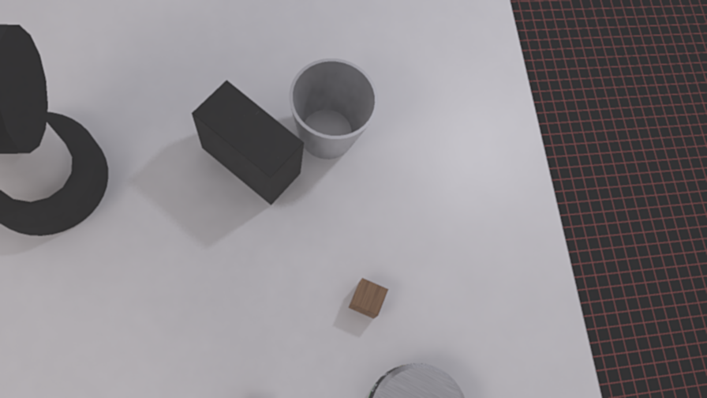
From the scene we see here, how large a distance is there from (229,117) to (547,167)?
1.093 feet

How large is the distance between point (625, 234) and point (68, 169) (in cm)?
130.1

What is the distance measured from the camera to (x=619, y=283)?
1.398 m

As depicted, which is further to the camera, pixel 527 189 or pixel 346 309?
pixel 527 189

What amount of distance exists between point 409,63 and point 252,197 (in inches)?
8.85

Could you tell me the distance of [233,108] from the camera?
1.678 feet

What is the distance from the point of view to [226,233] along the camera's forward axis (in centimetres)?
55.8

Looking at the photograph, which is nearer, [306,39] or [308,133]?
[308,133]

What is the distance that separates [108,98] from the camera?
0.584 meters

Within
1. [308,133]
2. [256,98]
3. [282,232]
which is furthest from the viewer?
[256,98]

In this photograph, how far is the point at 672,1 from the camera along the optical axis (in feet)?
5.506

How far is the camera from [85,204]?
52.3 centimetres

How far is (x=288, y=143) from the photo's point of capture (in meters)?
0.508

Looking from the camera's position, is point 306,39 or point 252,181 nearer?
point 252,181

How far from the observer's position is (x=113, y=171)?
56.3 centimetres

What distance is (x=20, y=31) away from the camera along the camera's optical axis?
38.8cm

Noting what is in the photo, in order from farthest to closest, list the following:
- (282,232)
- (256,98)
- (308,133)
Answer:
(256,98)
(282,232)
(308,133)

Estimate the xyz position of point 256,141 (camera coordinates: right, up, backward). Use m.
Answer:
(-0.083, 0.049, -0.505)

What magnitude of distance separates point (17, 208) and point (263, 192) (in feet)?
0.685

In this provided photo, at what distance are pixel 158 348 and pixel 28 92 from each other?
0.241 m

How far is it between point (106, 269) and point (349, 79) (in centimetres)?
28.2

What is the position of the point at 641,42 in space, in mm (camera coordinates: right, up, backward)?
(788, 429, -1621)

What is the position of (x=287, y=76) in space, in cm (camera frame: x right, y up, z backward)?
(-6.9, 12.7, -61.6)
